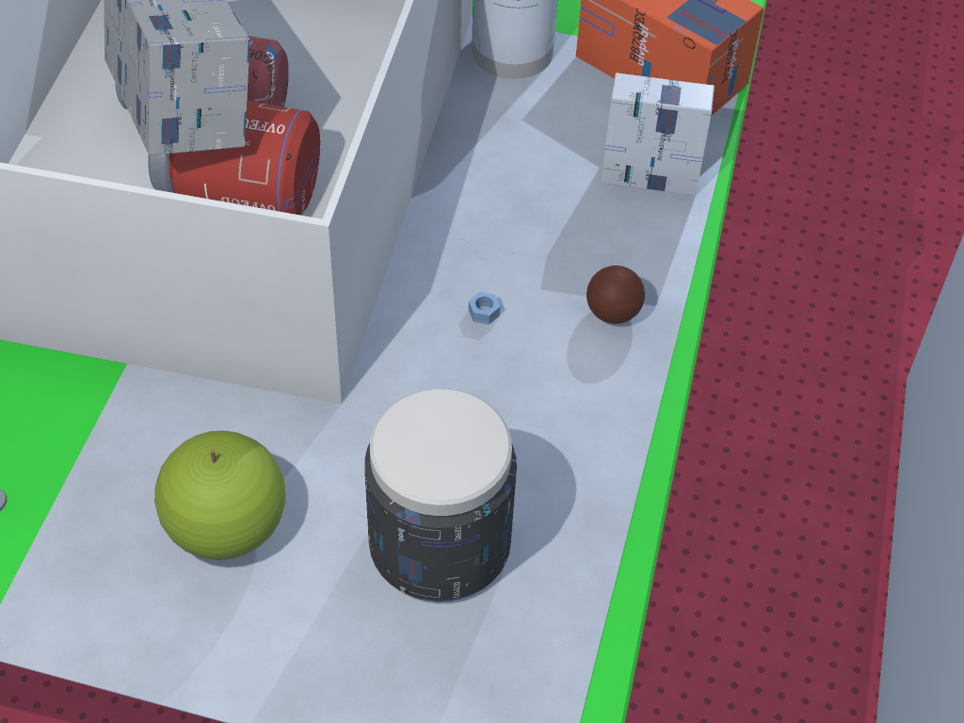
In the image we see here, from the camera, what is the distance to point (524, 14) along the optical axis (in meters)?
1.183

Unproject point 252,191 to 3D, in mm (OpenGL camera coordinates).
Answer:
(-157, 117, -1079)

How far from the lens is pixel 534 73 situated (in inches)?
48.58

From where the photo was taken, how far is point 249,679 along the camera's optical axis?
90.8cm

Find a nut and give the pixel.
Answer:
(484,301)

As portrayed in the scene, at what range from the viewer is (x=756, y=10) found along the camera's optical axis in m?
1.172

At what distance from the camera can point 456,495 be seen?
0.861m

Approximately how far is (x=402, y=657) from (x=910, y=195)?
1.349m

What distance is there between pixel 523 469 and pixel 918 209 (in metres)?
1.201

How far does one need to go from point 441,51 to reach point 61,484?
426 mm

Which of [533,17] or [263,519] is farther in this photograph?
[533,17]

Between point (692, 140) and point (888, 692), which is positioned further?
point (888, 692)

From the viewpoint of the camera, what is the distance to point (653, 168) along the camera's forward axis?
114.3 cm

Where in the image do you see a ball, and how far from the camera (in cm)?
(616, 294), 105.1 cm

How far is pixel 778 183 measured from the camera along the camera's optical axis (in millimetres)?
2066

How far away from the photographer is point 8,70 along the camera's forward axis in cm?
112.7

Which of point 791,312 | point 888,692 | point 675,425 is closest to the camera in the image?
point 675,425

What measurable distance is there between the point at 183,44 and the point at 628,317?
341mm

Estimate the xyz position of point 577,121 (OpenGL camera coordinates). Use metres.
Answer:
(0.073, 0.183, -1.204)
